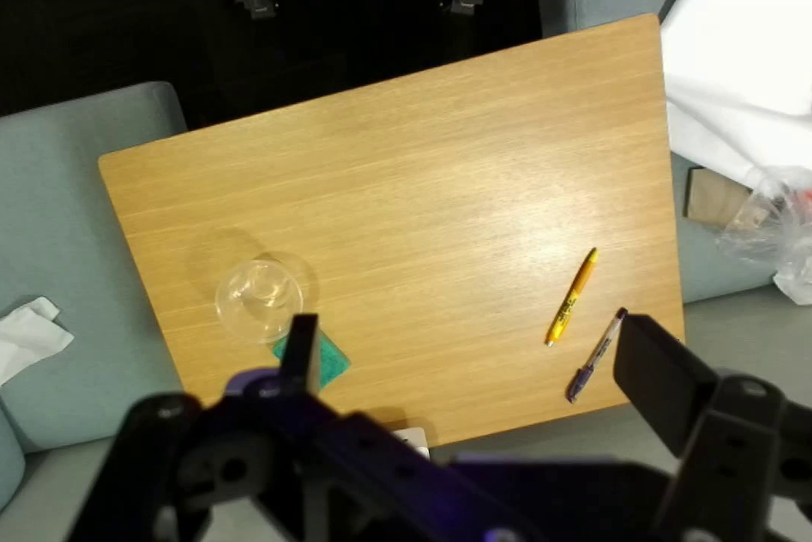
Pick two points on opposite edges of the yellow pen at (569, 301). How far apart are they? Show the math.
Real size ≈ 13.3 cm
Endpoints: (548, 345), (596, 250)
Apparent size = √((596 − 548)² + (345 − 250)²) = 106 px
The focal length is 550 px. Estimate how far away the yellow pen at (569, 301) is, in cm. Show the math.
Depth = focal length × real size / apparent size = 550 × 13.3 / 106 = 69.0 cm
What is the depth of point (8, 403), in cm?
100.3
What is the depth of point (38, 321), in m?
0.95
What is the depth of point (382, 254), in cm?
67.2
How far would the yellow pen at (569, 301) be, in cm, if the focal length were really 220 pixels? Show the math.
Depth = focal length × real size / apparent size = 220 × 13.3 / 106 = 27.6 cm
